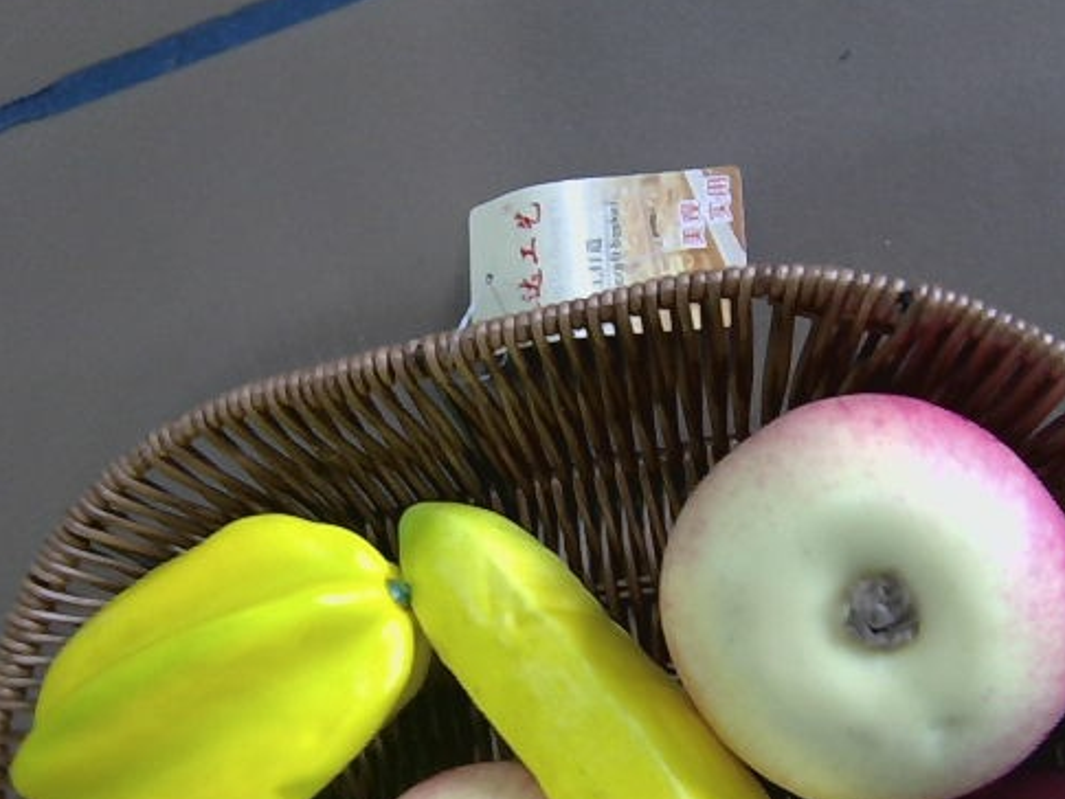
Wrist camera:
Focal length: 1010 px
- Ignore everything else; how wide is the pink apple @ x=879, y=593?
a. 7.5 cm b. 14.8 cm c. 57.6 cm d. 29.2 cm
- a.
